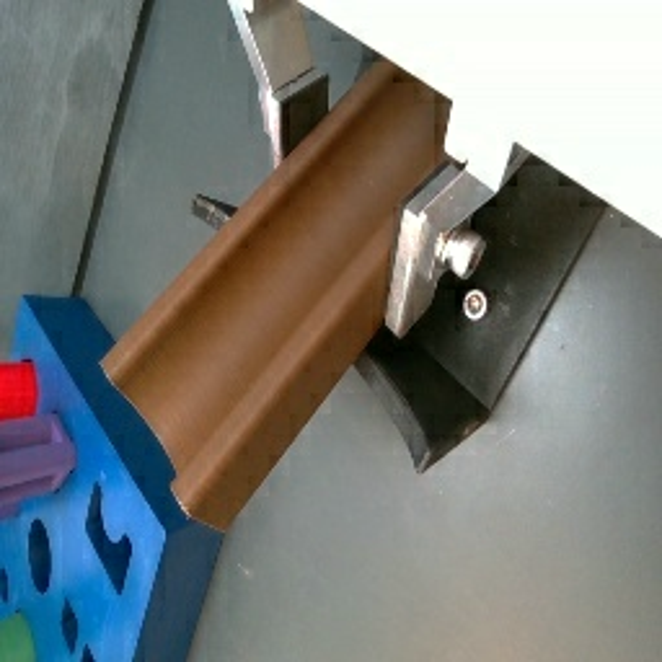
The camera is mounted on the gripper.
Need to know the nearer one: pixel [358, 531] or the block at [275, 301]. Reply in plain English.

The block at [275, 301] is in front.

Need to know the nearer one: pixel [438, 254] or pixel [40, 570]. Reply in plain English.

Pixel [438, 254] is in front.

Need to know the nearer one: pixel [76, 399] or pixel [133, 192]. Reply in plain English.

Pixel [76, 399] is in front.

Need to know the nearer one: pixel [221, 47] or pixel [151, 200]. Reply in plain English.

Pixel [221, 47] is in front.

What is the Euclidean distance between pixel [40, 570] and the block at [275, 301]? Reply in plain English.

They're about 12.9 in apart.

